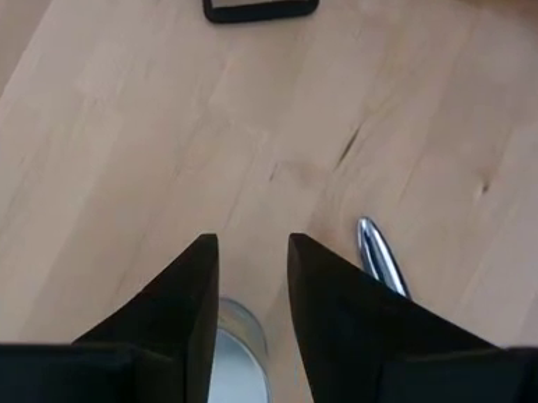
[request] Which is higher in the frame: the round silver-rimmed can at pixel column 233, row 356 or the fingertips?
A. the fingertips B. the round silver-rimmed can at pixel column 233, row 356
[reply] A. the fingertips
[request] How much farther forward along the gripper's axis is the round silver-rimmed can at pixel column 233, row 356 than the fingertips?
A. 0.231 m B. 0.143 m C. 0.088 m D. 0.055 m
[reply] C. 0.088 m
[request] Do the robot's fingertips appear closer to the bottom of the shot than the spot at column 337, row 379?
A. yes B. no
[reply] B. no
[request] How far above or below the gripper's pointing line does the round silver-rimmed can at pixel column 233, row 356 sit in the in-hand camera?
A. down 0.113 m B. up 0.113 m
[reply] A. down 0.113 m
